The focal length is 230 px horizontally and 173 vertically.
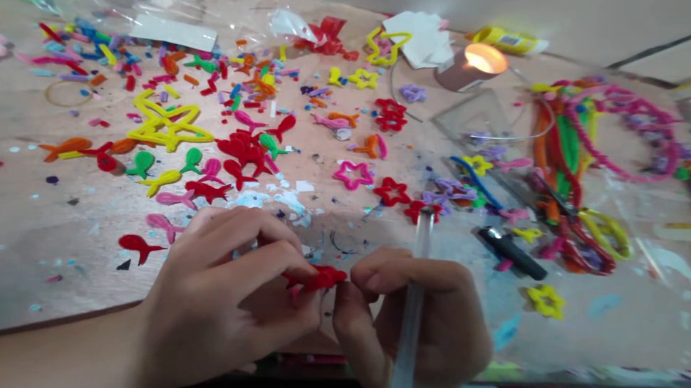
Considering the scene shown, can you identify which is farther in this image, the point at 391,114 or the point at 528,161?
the point at 528,161

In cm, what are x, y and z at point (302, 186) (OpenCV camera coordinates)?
(-4.4, -1.0, 23.5)

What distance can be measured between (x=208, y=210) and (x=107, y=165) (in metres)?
0.116

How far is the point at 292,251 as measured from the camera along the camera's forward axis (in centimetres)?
11.4

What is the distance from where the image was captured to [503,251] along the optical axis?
33.0 centimetres

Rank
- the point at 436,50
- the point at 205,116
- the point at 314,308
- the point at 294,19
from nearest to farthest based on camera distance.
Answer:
the point at 314,308
the point at 205,116
the point at 294,19
the point at 436,50

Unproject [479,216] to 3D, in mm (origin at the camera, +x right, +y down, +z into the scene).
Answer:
(143, 31, 331)

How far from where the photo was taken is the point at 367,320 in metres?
0.129

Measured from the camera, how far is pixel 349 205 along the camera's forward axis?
0.258 meters

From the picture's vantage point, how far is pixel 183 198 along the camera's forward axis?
0.168 metres

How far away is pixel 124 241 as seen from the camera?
0.145m

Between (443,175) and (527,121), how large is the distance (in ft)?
0.667

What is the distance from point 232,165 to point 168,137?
0.072 m

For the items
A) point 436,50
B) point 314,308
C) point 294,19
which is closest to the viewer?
point 314,308

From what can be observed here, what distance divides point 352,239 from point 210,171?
0.547 feet

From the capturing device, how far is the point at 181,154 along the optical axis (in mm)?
182

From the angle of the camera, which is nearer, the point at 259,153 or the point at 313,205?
the point at 259,153

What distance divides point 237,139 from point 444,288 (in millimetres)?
198

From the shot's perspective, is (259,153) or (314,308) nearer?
(314,308)

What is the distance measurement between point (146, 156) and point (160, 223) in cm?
8.3

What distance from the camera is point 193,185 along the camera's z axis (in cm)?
17.0

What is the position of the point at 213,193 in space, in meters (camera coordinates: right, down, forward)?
(-0.116, 0.001, 0.183)

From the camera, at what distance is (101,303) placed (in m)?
0.139
